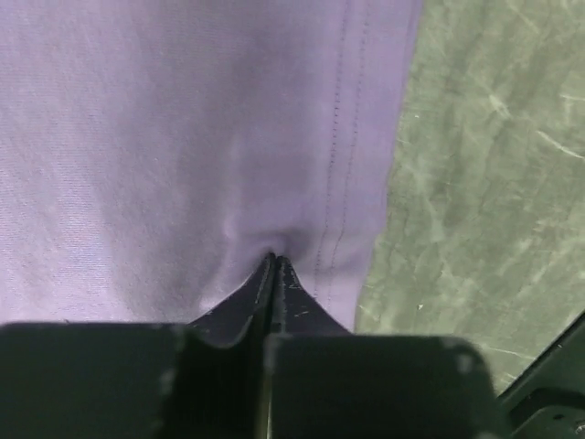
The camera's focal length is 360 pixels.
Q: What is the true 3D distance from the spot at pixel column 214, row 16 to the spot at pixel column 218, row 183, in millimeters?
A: Approximately 53 millimeters.
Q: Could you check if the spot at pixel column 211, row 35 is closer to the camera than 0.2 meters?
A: Yes.
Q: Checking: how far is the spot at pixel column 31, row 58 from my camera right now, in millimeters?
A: Approximately 104 millimeters.
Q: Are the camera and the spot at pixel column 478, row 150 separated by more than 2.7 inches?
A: Yes.
